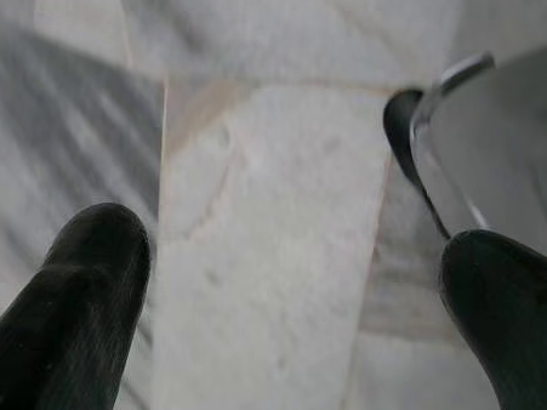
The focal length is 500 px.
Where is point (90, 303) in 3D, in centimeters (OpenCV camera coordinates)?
(-2.5, 1.4, 6.8)

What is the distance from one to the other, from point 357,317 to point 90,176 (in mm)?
408

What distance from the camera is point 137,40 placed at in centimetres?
62.5

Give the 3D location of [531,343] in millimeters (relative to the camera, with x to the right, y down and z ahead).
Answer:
(39, 21, 73)

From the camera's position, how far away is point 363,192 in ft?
1.96

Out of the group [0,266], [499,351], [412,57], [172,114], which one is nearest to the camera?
[499,351]

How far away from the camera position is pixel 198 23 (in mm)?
602

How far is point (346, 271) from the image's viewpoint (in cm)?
62.2

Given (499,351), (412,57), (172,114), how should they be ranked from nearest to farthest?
(499,351)
(412,57)
(172,114)

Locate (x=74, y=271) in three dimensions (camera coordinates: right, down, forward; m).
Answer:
(-0.029, 0.010, 0.072)

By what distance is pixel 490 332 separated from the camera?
86 millimetres

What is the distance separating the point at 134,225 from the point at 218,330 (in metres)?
0.61

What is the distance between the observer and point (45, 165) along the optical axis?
69.5 centimetres

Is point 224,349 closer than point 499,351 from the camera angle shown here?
No

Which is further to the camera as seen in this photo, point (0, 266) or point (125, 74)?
point (0, 266)

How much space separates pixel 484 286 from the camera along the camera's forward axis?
8.8cm

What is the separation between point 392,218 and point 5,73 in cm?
55.7

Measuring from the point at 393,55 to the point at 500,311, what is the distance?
1.716 feet

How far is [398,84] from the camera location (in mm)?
566

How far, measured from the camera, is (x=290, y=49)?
583 millimetres

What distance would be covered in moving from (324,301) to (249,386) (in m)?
0.17

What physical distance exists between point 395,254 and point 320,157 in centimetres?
15.1

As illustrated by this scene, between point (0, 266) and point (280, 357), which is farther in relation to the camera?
point (0, 266)
